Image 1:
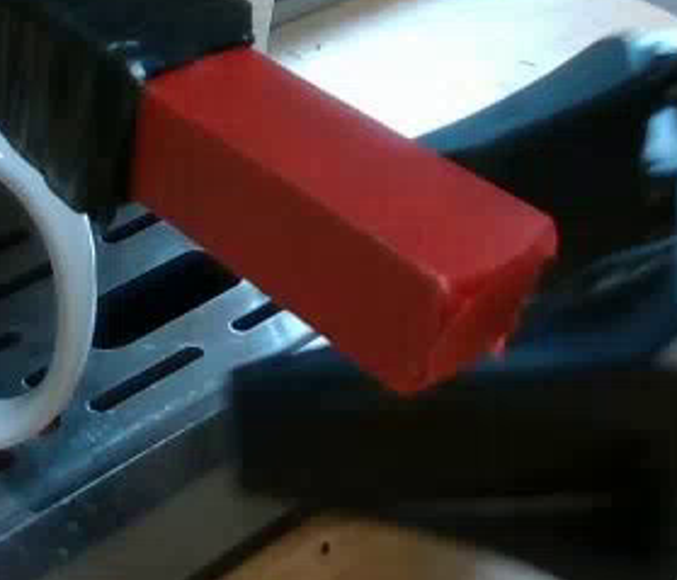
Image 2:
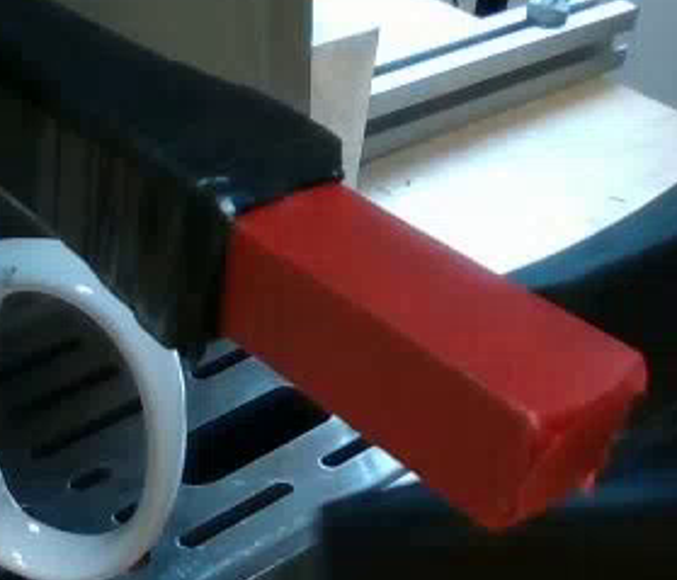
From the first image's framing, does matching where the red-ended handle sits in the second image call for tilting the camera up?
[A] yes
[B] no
A
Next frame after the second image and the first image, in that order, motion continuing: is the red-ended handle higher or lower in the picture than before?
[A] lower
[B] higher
B
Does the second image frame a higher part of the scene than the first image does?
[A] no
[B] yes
B
